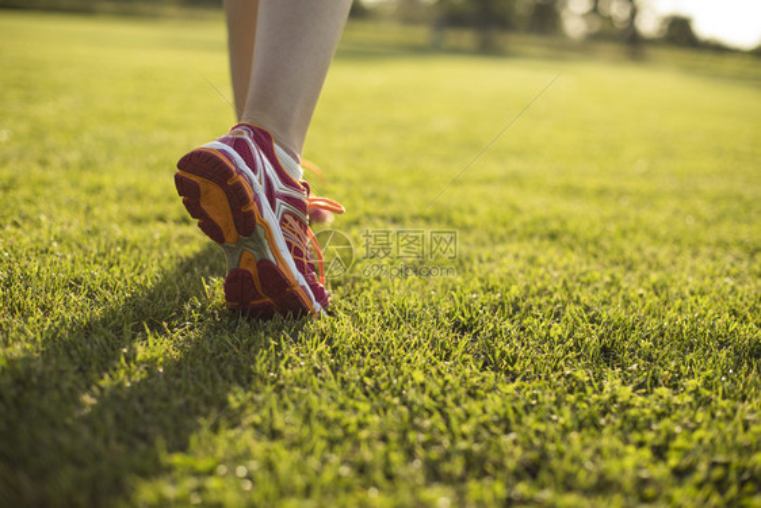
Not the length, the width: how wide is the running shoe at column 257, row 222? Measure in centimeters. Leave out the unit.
11.8
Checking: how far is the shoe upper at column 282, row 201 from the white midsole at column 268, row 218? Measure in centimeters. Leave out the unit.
3.8
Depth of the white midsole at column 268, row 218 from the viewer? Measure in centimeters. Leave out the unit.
54.4
